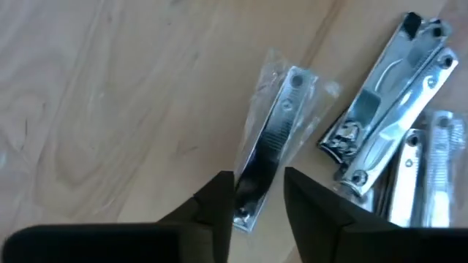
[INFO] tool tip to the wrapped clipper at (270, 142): 0.6 inches
